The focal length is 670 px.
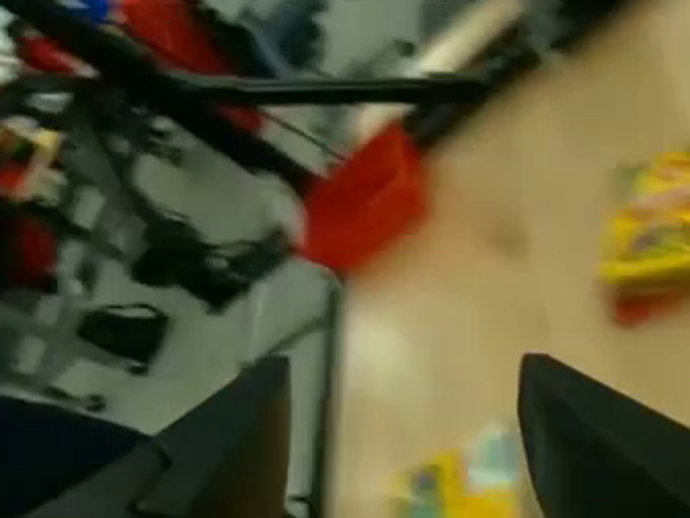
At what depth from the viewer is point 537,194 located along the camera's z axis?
548 mm

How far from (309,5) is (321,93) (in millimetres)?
2139

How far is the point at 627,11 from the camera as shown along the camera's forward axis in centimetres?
57.0

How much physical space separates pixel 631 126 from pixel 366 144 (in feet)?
0.970

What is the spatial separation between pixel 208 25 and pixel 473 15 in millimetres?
2028

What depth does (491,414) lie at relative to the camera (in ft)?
1.539

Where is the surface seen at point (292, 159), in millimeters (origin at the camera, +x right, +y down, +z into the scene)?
(-59, -113, 763)

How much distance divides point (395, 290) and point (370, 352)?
0.212 feet

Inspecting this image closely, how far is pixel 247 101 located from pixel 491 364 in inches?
14.86

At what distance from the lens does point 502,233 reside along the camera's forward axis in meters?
0.560

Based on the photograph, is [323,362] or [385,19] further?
[385,19]

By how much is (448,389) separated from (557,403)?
0.439m

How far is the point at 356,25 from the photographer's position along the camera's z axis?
299.6 cm

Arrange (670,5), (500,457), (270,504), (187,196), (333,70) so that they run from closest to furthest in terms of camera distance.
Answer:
(270,504)
(500,457)
(670,5)
(333,70)
(187,196)

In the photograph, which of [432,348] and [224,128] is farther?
[224,128]

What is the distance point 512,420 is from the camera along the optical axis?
0.451 m

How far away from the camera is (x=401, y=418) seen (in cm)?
54.5

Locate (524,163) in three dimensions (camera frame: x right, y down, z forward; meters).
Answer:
(0.157, -0.083, 0.581)

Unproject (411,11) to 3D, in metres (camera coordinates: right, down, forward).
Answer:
(0.301, -1.110, 3.008)

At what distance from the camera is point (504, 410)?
46.3 cm

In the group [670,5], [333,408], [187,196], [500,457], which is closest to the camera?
[500,457]

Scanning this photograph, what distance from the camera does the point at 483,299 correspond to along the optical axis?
538 mm
